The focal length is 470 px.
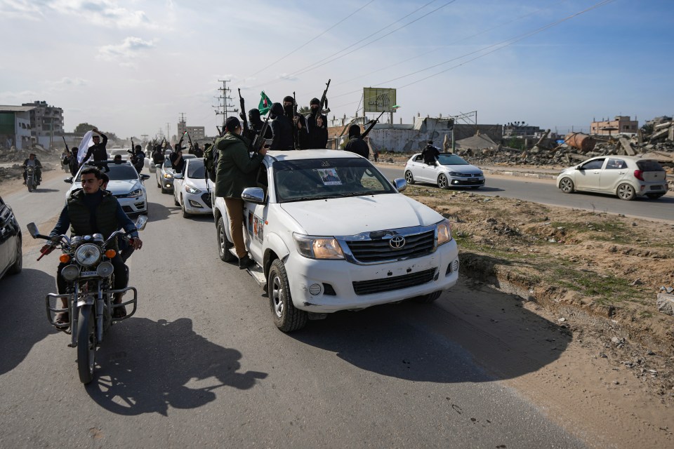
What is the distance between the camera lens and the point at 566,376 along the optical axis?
3814mm

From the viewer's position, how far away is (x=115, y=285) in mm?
4586

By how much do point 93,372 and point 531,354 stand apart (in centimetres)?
381

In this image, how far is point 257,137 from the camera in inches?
244

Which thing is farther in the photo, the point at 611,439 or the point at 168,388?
the point at 168,388

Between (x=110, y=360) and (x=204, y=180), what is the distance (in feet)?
30.0

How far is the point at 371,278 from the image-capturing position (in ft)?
14.0

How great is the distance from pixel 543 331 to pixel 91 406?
4126 mm

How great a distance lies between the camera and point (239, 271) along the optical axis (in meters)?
7.24

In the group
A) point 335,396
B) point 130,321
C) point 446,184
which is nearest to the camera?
point 335,396

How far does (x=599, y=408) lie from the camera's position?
3.35m

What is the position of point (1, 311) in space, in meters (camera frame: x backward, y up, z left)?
(-5.55, -1.03, 4.01)

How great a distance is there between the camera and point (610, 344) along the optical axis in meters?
4.30

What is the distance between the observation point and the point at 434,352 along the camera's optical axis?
4316 millimetres

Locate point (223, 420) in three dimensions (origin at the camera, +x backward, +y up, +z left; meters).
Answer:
(-3.29, -1.39, 0.80)

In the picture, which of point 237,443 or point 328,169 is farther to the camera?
point 328,169

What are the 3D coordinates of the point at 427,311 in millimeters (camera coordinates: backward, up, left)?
(-5348, -1005, -1045)

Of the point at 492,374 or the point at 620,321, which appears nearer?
the point at 492,374

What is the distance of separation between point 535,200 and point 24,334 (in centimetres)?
1434

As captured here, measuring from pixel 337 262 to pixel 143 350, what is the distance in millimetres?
2053

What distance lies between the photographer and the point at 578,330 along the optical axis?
15.2 ft

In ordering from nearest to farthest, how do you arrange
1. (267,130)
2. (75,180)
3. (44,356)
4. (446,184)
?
(44,356), (267,130), (75,180), (446,184)

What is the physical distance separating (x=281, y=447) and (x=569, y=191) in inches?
676
